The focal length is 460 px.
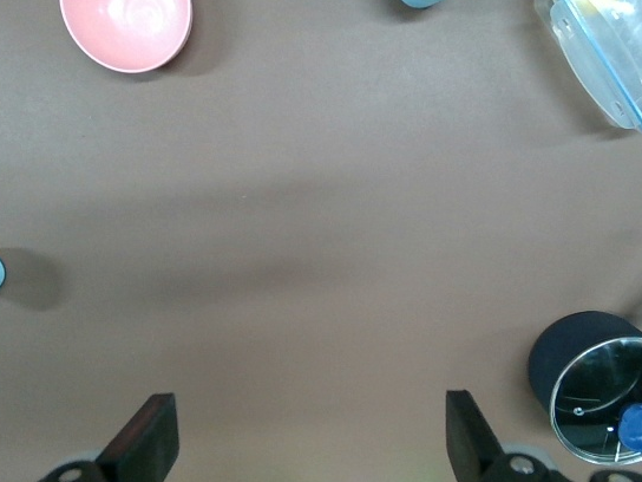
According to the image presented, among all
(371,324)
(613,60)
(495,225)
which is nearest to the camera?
(613,60)

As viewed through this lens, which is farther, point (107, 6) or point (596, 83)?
point (107, 6)

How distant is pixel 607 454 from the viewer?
1.813ft

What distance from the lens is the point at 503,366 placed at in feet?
2.02

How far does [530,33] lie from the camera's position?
0.50m

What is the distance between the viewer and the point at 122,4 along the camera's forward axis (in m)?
0.51

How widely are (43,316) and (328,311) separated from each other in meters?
0.39

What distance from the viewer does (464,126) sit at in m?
0.53

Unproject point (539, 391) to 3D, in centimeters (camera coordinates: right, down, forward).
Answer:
(28.4, 19.5, 58.0)

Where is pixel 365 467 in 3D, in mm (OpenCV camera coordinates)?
(66, 332, 673)

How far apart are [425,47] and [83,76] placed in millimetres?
403

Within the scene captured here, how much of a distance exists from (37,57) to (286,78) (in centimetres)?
29.3

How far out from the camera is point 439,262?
0.58 meters

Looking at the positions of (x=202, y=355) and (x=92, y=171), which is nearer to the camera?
(x=92, y=171)

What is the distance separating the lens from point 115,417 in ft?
2.21

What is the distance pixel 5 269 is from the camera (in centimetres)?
62.0

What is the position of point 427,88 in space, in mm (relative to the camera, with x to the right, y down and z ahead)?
(125, -179, 525)

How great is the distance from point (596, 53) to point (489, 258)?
0.26 m

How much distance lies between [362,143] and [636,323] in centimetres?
43.8

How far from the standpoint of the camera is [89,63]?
0.54 m

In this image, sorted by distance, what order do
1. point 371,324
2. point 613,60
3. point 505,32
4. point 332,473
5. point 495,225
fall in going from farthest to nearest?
point 332,473
point 371,324
point 495,225
point 505,32
point 613,60

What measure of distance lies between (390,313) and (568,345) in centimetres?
22.1

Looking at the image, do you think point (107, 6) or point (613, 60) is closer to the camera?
point (613, 60)
